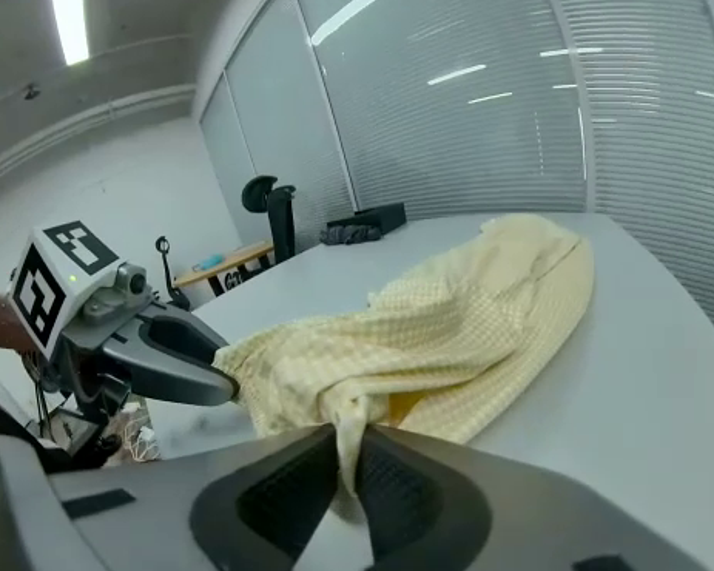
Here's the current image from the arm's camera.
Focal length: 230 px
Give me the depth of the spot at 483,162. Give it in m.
It's roughly 0.765 metres from the lens.

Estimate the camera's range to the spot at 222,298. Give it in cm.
The camera is 61.1 centimetres from the spot at 222,298.

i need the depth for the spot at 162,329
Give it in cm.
It's roughly 16.7 centimetres from the lens.

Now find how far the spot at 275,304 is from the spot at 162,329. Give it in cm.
The distance is about 29.1 centimetres.

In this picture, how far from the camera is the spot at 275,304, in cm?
Approximately 45.7 centimetres.

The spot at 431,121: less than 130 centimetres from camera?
Yep

